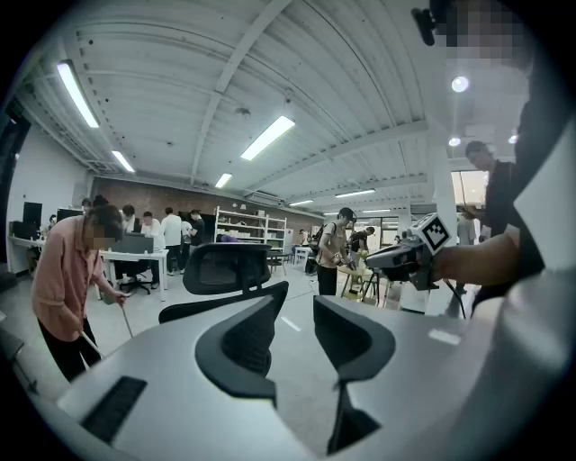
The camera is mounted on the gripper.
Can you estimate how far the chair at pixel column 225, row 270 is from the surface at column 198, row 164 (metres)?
roughly 3.97 m
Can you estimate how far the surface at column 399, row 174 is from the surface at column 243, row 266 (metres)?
roughly 4.10 m
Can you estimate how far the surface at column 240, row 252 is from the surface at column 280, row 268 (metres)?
roughly 4.22 m
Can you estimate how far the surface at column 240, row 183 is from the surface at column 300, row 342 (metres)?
roughly 4.69 m
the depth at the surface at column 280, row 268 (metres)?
roughly 4.47 m
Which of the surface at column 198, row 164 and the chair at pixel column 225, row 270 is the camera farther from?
the surface at column 198, row 164
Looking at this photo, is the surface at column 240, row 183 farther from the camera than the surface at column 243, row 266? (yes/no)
yes
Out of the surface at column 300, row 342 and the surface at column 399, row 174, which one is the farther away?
the surface at column 399, row 174
